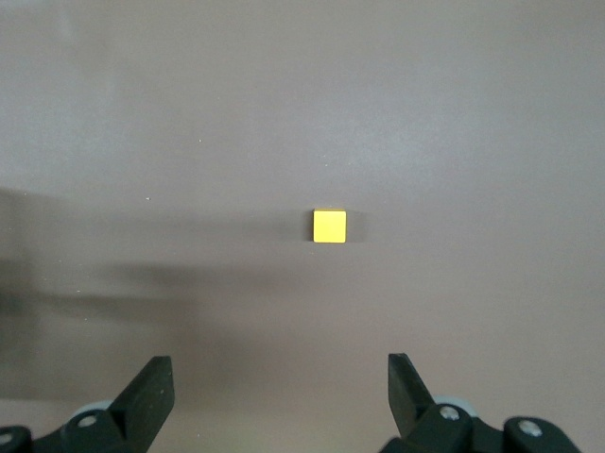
farthest of the block seen at column 330, row 226 and the surface at column 160, row 406 = block seen at column 330, row 226
depth at the surface at column 395, row 68 (cm) = 58
the surface at column 484, row 194 depth estimate (cm) = 60
the surface at column 133, row 195 observed depth (cm) = 63
distance the surface at column 334, row 29 to the block seen at column 330, row 226 (cm) = 31
estimated depth of the surface at column 470, row 346 (cm) = 64
the surface at column 343, row 125 depth value (cm) = 60
distance from the surface at column 160, row 406 to the surface at column 343, row 125 (cm) = 52
